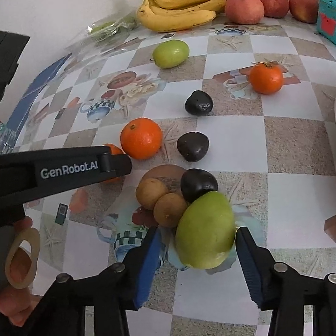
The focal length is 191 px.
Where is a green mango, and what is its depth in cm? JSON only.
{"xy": [205, 230], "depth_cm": 11.1}
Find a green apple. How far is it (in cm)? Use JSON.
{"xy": [170, 53], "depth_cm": 20.3}
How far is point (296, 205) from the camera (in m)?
0.136
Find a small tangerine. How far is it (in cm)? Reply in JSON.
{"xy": [266, 79], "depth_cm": 15.8}
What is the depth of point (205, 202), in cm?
12.2
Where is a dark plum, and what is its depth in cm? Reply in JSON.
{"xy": [198, 183], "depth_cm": 13.7}
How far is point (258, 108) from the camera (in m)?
0.176
